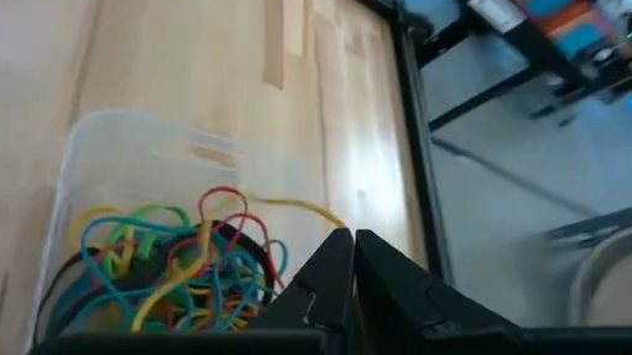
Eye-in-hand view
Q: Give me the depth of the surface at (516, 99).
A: ~3.428 m
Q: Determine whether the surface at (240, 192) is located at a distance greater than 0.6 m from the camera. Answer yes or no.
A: no
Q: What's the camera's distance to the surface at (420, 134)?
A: ~0.496 m
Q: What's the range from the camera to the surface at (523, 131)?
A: ~3.243 m
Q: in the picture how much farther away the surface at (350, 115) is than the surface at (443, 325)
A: ~0.385 m
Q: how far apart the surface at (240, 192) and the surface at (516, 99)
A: ~3.661 m
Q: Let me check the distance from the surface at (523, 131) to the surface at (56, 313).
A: ~3.585 m
